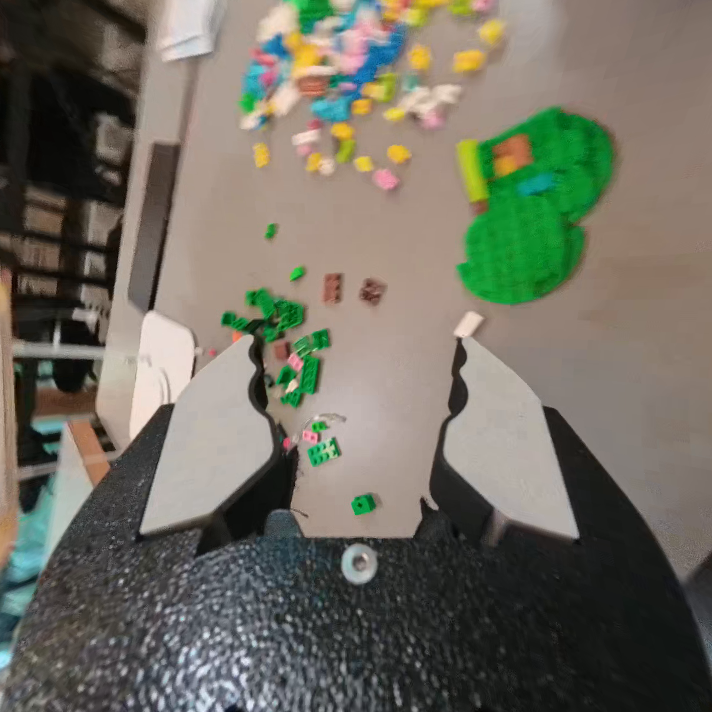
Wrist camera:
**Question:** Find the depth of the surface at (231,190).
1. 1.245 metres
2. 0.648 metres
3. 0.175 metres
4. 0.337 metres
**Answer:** 4

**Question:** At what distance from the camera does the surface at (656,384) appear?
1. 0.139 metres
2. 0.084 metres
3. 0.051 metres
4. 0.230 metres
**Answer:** 1

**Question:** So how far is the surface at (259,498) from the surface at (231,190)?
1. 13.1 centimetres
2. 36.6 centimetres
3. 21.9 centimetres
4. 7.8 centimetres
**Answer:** 2

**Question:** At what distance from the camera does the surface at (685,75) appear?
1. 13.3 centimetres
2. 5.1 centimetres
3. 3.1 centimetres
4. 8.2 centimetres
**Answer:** 1

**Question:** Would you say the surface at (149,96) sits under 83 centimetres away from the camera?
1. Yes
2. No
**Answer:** 1

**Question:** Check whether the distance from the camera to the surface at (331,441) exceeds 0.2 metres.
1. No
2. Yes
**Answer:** 2

